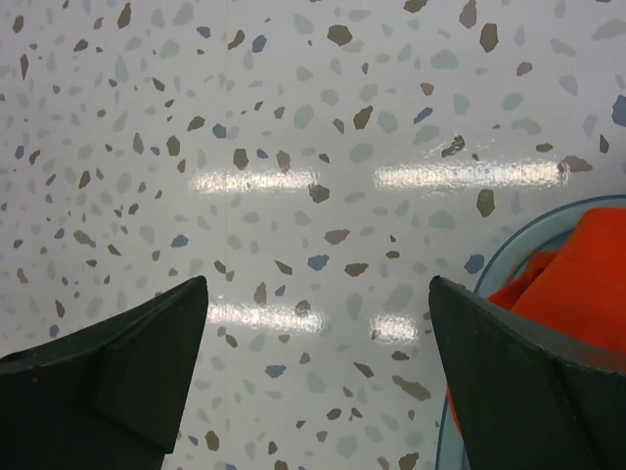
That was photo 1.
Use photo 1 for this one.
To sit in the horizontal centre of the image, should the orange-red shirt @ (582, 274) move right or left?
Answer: left
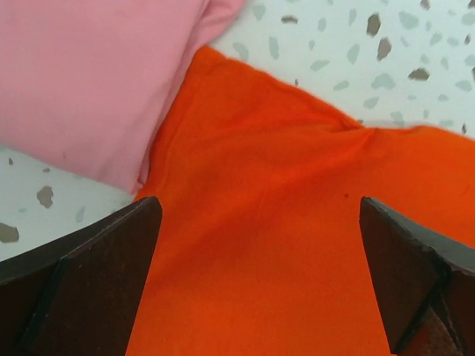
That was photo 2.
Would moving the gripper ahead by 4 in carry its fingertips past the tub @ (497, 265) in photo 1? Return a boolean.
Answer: True
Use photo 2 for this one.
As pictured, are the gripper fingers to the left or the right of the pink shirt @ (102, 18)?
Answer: right
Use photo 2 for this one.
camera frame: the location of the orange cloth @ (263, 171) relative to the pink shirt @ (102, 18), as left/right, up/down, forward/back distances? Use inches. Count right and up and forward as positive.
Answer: [+4.5, -4.4, +1.7]
